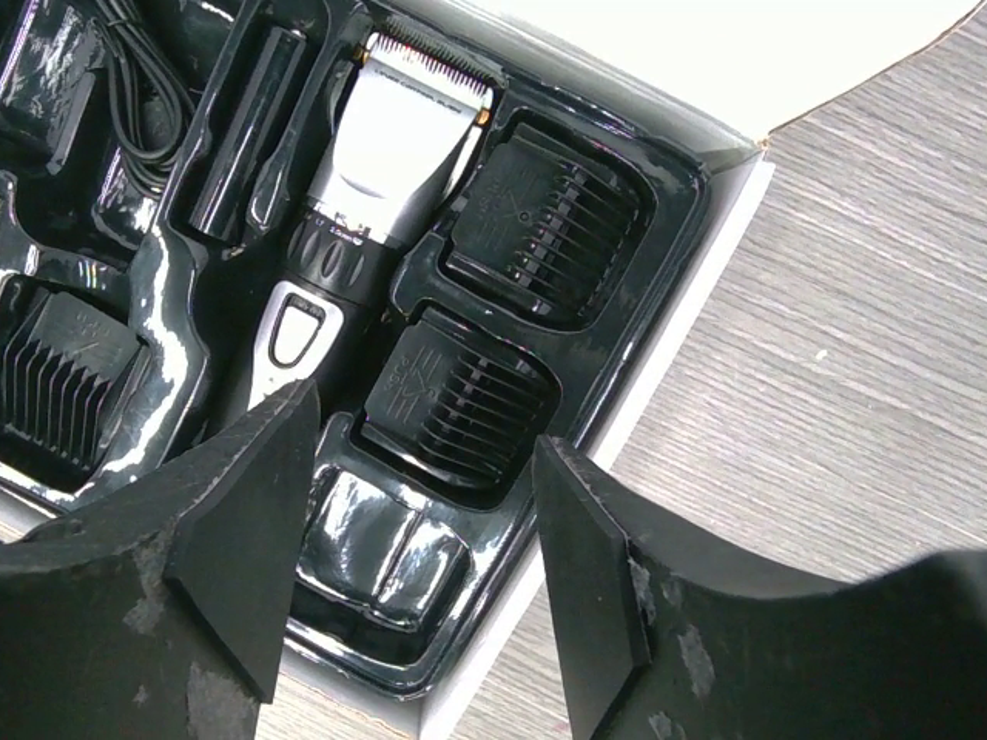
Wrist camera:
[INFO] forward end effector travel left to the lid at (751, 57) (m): 0.083
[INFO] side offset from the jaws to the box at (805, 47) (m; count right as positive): 0.088
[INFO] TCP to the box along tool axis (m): 0.071
